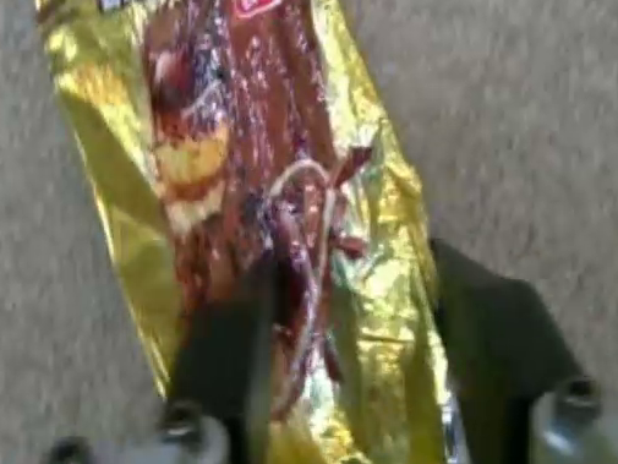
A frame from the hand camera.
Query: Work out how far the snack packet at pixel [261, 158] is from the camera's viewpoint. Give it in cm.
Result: I'd say 12.1 cm.
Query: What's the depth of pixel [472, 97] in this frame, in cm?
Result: 15.1 cm from the camera.
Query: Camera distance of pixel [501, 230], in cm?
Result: Around 14.0 cm.
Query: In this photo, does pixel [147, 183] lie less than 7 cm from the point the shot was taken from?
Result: No.
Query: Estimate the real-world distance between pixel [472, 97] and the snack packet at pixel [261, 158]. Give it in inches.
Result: I'd say 2.4 in.
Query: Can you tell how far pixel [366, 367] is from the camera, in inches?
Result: That's 4.4 in.
